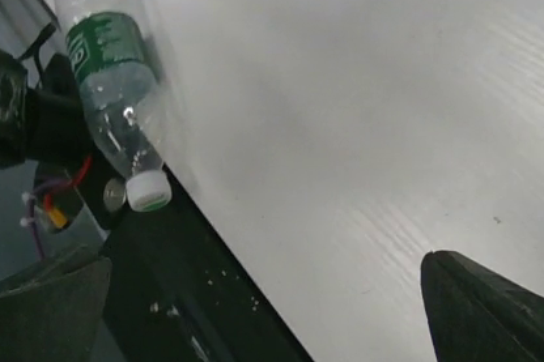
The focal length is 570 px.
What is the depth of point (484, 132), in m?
0.32
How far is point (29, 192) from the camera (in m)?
0.58
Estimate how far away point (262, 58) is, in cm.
42.0
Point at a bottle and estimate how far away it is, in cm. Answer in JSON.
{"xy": [101, 9], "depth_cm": 47.4}
